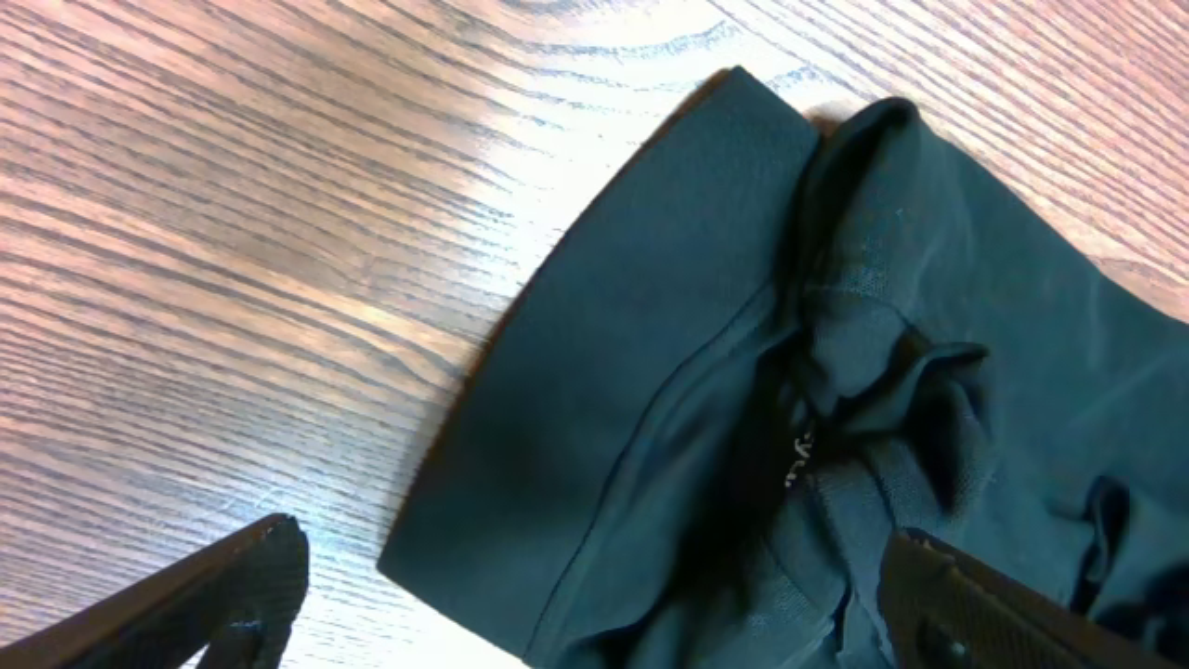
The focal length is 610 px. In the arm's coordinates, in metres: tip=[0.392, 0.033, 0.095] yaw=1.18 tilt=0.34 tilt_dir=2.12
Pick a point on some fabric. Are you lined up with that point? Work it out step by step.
Fabric: pixel (814, 361)
Going straight down, the gripper lands at: (528, 385)
Offset right in the image ≈ 0.079 m
Offset up in the image ≈ 0.013 m
Image right, in the arm's axes = (cos(yaw), sin(yaw)) = (cos(1.18), sin(1.18)) = (0.381, 0.925)
Image up, in the arm's axes = (-sin(yaw), cos(yaw)) = (-0.925, 0.381)
Move = offset right × image right + offset up × image up = 0.079 × (0.381, 0.925) + 0.013 × (-0.925, 0.381) = (0.018, 0.078) m
New position = tip + move = (0.392, 0.033) + (0.018, 0.078) = (0.410, 0.111) m
Length of the move = √(0.018² + 0.078²) = 0.080 m
Lined up (within 0.02 m)? 0.080 ≥ 0.02, so no
